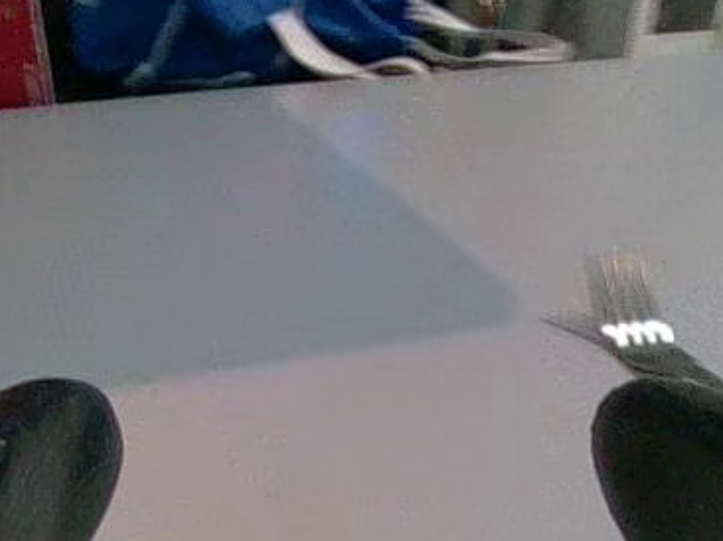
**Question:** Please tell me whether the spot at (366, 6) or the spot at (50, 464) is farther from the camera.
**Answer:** The spot at (366, 6).

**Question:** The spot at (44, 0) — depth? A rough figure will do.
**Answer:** 30in.

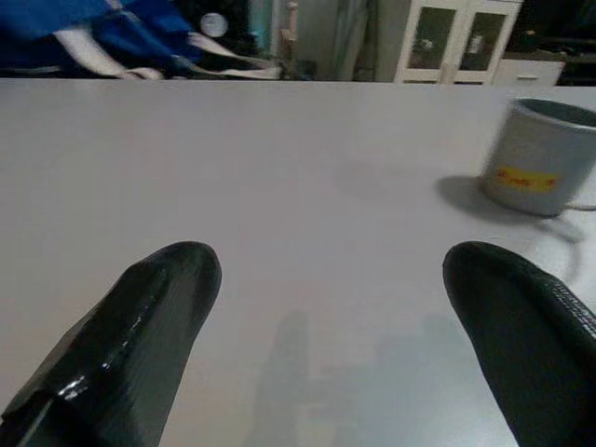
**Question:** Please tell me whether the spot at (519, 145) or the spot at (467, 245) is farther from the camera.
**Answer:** The spot at (519, 145).

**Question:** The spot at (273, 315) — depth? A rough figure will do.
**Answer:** 8in.

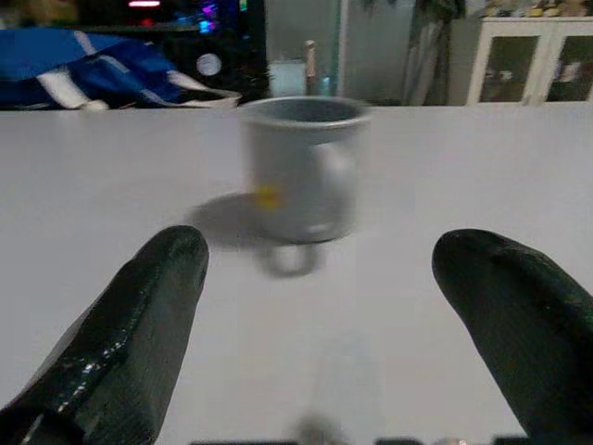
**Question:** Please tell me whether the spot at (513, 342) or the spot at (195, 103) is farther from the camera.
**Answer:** The spot at (195, 103).

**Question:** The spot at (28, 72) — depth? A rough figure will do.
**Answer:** 26in.

